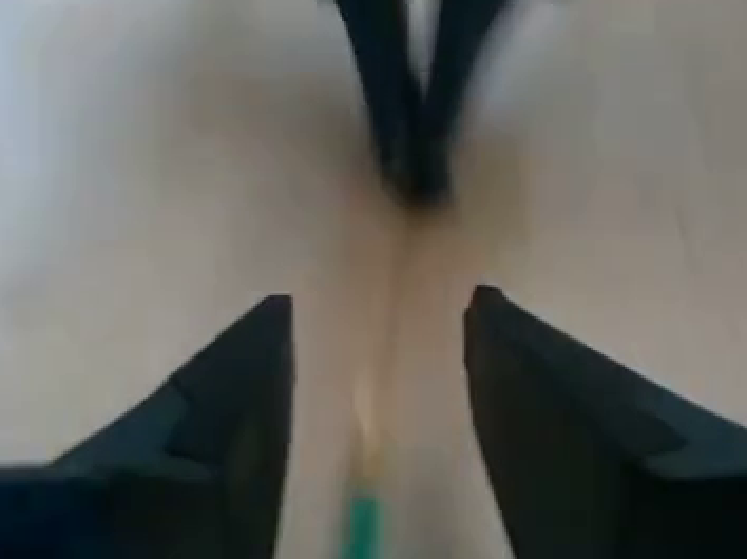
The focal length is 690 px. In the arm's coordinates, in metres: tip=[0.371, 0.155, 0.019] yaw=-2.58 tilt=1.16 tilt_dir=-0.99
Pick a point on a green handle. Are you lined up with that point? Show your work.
Green handle: pixel (361, 522)
Spot straight below the gripper: (372, 433)
Gap right in the picture ≈ -0.003 m
Gap up in the picture ≈ -0.017 m
Picture right, in the arm's axes = (cos(yaw), sin(yaw)) = (cos(-2.58), sin(-2.58)) = (-0.846, -0.533)
Picture up, in the arm's axes = (-sin(yaw), cos(yaw)) = (0.533, -0.846)
Move = gap right · picture right + gap up · picture up = -0.003 · (-0.846, -0.533) + (-0.017) · (0.533, -0.846) = (-0.007, 0.016) m
New position = tip + move = (0.371, 0.155) + (-0.007, 0.016) = (0.364, 0.171) m
Length of the move = √((-0.007)² + 0.016²) = 0.017 m
Lined up (within 0.02 m)? 0.017 < 0.02, so yes
